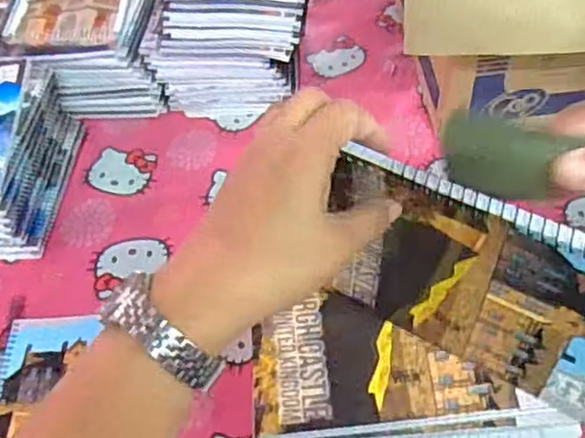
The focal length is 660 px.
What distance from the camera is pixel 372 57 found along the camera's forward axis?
892 mm

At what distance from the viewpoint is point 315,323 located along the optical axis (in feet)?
1.451

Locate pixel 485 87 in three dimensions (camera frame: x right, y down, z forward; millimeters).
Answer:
(218, -149, 736)

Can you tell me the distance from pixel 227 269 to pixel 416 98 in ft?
2.012

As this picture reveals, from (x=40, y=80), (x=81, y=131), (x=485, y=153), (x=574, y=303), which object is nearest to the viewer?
(x=485, y=153)

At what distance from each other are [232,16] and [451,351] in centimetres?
46.4

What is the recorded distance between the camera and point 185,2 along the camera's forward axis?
0.706 meters

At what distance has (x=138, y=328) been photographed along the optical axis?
0.925 ft

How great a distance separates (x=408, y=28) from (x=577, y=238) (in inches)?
14.64

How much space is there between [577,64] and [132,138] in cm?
53.8

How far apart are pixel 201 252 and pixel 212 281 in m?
0.014

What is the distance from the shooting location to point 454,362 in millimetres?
419

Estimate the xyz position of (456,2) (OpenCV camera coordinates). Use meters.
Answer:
(0.152, -0.201, 0.596)

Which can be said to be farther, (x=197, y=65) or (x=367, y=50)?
(x=367, y=50)

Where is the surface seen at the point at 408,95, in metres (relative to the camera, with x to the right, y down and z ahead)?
(0.151, -0.161, 0.848)

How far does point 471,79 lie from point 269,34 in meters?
0.230

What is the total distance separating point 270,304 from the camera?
0.981 feet

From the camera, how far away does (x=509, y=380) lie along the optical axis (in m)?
0.405

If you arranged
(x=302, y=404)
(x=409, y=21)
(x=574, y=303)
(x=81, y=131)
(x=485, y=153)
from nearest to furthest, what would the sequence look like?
(x=485, y=153) < (x=574, y=303) < (x=302, y=404) < (x=409, y=21) < (x=81, y=131)

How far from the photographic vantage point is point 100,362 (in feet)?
0.933

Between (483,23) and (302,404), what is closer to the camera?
(302,404)

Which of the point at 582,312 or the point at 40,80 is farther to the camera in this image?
the point at 40,80

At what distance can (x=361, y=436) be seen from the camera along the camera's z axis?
1.353 ft
